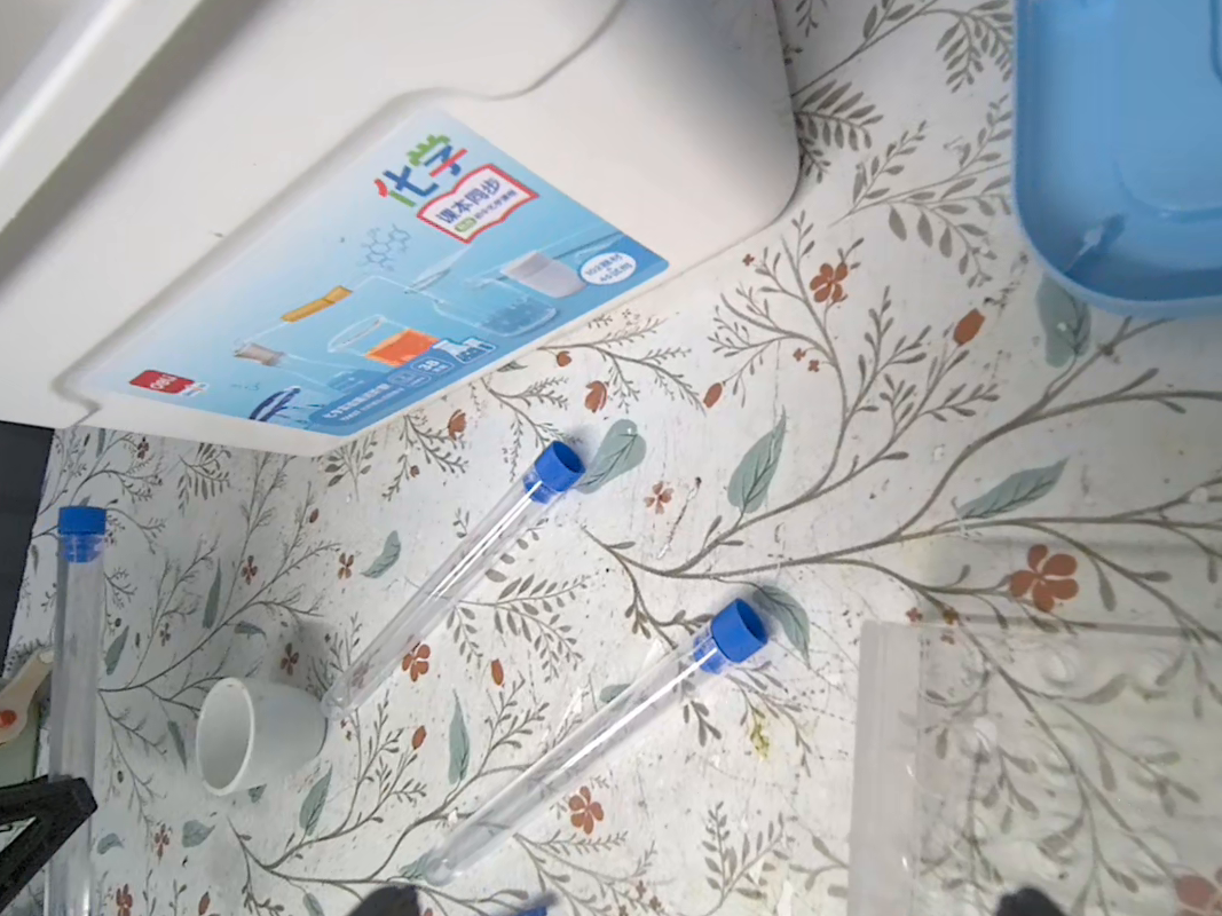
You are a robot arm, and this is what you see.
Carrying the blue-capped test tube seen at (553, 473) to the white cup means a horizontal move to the left in the frame.
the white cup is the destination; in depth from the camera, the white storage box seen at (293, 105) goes farther
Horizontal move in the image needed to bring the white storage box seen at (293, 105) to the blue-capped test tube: right.
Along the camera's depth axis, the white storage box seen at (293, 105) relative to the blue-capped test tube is closer.
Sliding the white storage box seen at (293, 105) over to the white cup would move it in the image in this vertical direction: down.
